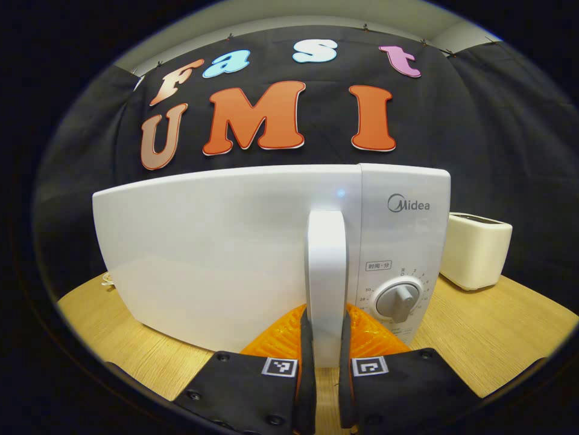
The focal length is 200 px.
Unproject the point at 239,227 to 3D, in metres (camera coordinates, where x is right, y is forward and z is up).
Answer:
(-0.036, 0.134, -0.008)

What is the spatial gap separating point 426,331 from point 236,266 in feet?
0.95

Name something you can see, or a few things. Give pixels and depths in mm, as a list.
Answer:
- microwave oven (224, 241): 138 mm

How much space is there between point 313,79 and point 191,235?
0.71 metres

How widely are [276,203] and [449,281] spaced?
1.480ft

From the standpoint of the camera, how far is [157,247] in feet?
0.49

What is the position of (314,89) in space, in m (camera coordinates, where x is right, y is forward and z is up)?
(0.065, 0.533, 0.510)

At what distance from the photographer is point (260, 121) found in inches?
22.67

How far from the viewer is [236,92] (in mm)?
564

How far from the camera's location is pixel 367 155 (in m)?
0.55

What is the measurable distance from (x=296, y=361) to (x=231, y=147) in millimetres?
671

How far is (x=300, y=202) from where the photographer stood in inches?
4.94

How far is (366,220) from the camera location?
0.12 metres

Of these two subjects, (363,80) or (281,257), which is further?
(363,80)

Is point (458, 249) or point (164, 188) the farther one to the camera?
point (458, 249)

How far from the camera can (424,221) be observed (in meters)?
0.12

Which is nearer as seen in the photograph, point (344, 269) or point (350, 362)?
point (350, 362)

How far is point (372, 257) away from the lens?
12.6cm
